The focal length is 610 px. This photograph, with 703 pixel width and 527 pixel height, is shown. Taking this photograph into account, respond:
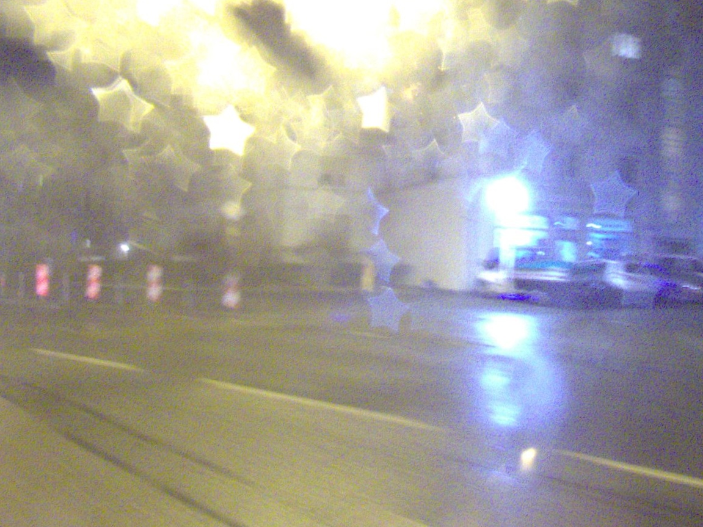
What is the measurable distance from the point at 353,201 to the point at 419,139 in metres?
5.56

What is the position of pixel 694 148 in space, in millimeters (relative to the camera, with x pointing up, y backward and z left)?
(5701, -29030, -17462)

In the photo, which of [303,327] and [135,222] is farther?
[135,222]

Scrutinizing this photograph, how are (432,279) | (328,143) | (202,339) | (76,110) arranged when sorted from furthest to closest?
(76,110) → (328,143) → (432,279) → (202,339)

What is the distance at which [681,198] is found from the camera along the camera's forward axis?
1150 inches

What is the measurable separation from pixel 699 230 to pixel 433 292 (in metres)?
15.6

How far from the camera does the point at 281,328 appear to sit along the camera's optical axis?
1168 centimetres

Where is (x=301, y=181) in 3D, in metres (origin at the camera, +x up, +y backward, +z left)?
(4.06, -31.54, 2.50)

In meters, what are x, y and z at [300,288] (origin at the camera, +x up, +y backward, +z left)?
(-0.95, -24.17, 1.91)

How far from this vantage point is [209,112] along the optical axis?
124 ft

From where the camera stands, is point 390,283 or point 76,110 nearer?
point 390,283

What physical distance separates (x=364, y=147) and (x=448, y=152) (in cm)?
774

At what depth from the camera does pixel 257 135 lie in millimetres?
33359

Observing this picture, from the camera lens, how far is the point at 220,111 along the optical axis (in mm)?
36682

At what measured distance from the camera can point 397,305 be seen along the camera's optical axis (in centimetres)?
1758

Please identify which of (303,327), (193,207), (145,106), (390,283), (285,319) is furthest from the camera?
(145,106)

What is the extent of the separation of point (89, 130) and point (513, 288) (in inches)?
1774

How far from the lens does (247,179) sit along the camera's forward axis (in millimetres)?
34410

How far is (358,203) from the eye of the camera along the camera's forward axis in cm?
3257

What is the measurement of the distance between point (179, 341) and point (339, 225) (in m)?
15.1

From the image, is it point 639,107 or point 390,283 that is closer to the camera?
point 390,283

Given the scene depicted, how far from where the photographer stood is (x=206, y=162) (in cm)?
3789

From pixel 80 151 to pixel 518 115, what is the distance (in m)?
42.5
